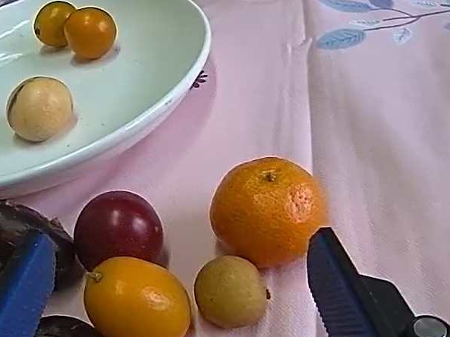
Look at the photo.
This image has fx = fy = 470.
> Please work out how wide the pale round fruit located at x=228, y=289 is. (Unit: inches) Use a full sentence.
The estimated width of the pale round fruit located at x=228, y=289 is 1.0 inches.
> What is the distance between the camera and the oval orange fruit located at x=265, y=210, in inches? Use a full sentence.
The estimated depth of the oval orange fruit located at x=265, y=210 from the camera is 6.9 inches.
